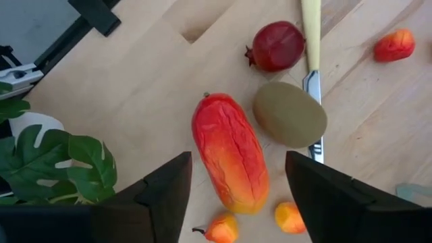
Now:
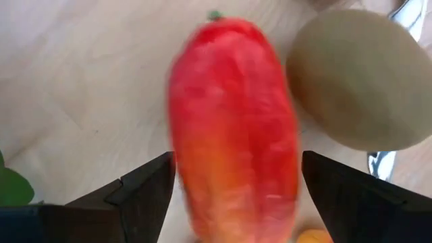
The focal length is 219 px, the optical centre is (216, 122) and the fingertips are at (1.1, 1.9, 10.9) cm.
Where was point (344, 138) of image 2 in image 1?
[284, 142]
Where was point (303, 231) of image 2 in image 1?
[279, 204]
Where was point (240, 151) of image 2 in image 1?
[234, 149]
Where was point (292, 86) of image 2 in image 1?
[256, 118]
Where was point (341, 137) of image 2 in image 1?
[283, 141]
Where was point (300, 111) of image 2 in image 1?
[263, 131]
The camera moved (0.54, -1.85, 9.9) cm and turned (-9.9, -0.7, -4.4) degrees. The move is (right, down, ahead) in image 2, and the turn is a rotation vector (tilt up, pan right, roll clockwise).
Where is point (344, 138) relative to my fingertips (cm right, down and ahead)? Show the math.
Match in image 1: (284, 142)
Lens distortion: small
With the camera's turn undone = (284, 142) rotated by (9.9, 0.7, 4.4) degrees = (286, 109)
Shift in x = 286 - 344 = -58 px
Pixels from centre = 286 - 216 = 70 px
Depth = (focal length * move right - pixels from centre * move ahead) / shift = (219 * 0.54 - 70 * 9.9) / (-58) = (118.26 - 693) / (-58) = -574.74 / (-58) = 9.9 cm
Right of the camera = (x - centre x) * depth / focal length = (344 - 216) * 9.9 / 219 = 5.8 cm
Down from the camera = (y - centre y) * depth / focal length = (138 - 122) * 9.9 / 219 = 0.7 cm
Offset = (right, down, depth) - fingertips = (5.8, 0.7, 9.9) - (1.1, 1.9, 10.9) = (4.7, -1.2, -1.0) cm
Would the fingertips close on that exact spot? maybe
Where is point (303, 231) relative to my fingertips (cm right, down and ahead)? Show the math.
Match in image 1: (279, 204)
Lens distortion: small
With the camera's turn undone = (279, 204) rotated by (9.9, 0.7, 4.4) degrees = (274, 168)
Shift in y = 168 - 231 = -63 px
Pixels from centre = 168 - 122 = 46 px
Depth = (focal length * move down - pixels from centre * move ahead) / shift = (219 * (-1.85) - 46 * 9.9) / (-63) = (-405.15 - 455.4) / (-63) = -860.55 / (-63) = 13.7 cm
Right of the camera = (x - centre x) * depth / focal length = (303 - 216) * 13.7 / 219 = 5.4 cm
Down from the camera = (y - centre y) * depth / focal length = (231 - 122) * 13.7 / 219 = 6.8 cm
Offset = (right, down, depth) - fingertips = (5.4, 6.8, 13.7) - (1.1, 1.9, 10.9) = (4.3, 4.9, 2.8) cm
Would the fingertips close on that exact spot? no
